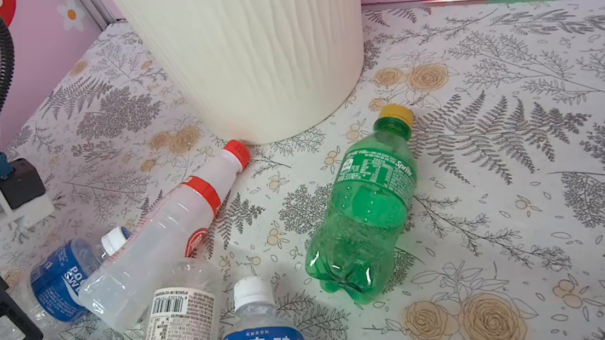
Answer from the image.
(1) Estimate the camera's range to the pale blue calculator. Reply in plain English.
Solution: There isn't a pale blue calculator in this view.
(2) Can the camera see the green bottle right now? Answer yes or no.
Solution: Yes.
